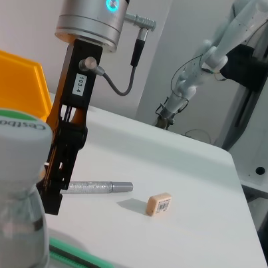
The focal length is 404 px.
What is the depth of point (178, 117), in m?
2.243
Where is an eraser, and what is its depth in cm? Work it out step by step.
Pixel: (159, 203)
Edges: (146, 208), (170, 200)
Span in the image = √((170 − 146)² + (208 − 200)²) = 25 px
True span ≈ 3.2 cm
Distance from the camera = focal length × true span / span in the image = 404 × 3.2 / 25 = 51.7 cm
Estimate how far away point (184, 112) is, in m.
2.229
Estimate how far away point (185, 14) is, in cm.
224.5
